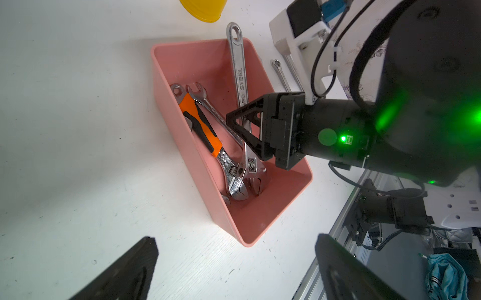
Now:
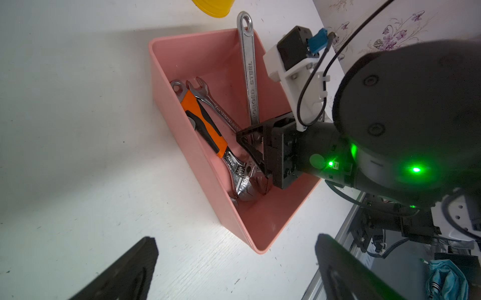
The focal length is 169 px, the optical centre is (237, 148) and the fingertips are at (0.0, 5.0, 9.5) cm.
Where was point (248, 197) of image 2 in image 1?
[240, 197]
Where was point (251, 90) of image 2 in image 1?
[242, 95]
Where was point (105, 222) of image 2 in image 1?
[103, 213]
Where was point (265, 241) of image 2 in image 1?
[253, 235]
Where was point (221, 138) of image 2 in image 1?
[216, 139]
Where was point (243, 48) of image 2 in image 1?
[233, 56]
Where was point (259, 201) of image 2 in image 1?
[251, 202]
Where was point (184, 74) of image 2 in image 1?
[183, 79]
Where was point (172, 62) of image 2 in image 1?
[172, 67]
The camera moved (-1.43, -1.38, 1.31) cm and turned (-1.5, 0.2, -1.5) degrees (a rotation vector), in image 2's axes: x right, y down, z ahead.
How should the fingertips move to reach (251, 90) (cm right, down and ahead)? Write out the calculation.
In image 1: (242, 95)
Lens distortion: small
Without the rotation = (242, 95) rotated by (1.5, -0.2, 1.5) degrees = (243, 90)
Parallax in x = 243 - 251 = -8 px, too small to triangulate
Depth ~ 24.5 cm
Right of the camera ~ 2.0 cm
Down from the camera ~ -7.9 cm
Offset = (right, down, depth) - fingertips = (2.0, -7.9, 24.5) - (0.0, 5.0, 9.5) = (2.0, -12.9, 15.0) cm
If I closed now, would that point be between the fingertips? no
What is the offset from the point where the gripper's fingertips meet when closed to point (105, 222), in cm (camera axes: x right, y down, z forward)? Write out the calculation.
In image 1: (103, 213)
Lens distortion: small
Without the rotation = (103, 213) rotated by (1.5, -0.2, 1.5) degrees = (102, 205)
Parallax in y = 205 - 222 = -17 px
Pixels from centre = 205 - 148 = 57 px
Depth = (focal length * move down - pixels from centre * move ahead) / parallax = (169 * (-1.38) - 57 * 1.31) / (-17) = (-233.22 - 74.67) / (-17) = -307.89 / (-17) = 18.1 cm
Right of the camera ~ -14.2 cm
Down from the camera ~ 7.5 cm
Offset = (right, down, depth) - fingertips = (-14.2, 7.5, 18.1) - (0.0, 5.0, 9.5) = (-14.2, 2.5, 8.6) cm
If I closed now, would that point be between the fingertips? no
